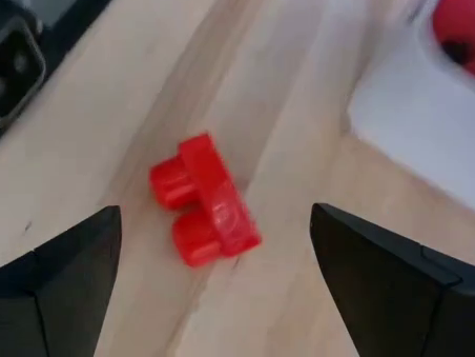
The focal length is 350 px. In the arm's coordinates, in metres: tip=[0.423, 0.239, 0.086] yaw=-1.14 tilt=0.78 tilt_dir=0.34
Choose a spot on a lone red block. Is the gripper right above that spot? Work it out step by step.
Lone red block: pixel (204, 215)
Going straight down, the gripper lands at: (201, 256)
Offset right in the image ≈ 0.001 m
Offset up in the image ≈ 0.019 m
Image right, in the arm's axes = (cos(yaw), sin(yaw)) = (cos(-1.14), sin(-1.14)) = (0.418, -0.909)
Image up, in the arm's axes = (-sin(yaw), cos(yaw)) = (0.909, 0.418)
Move = offset right * image right + offset up * image up = 0.001 * (0.418, -0.909) + 0.019 * (0.909, 0.418) = (0.018, 0.007) m
New position = tip + move = (0.423, 0.239) + (0.018, 0.007) = (0.441, 0.246) m
Distance to move = sqrt(0.018^2 + 0.007^2) = 0.019 m
Lined up (within 0.02 m)? 0.019 < 0.02, so yes
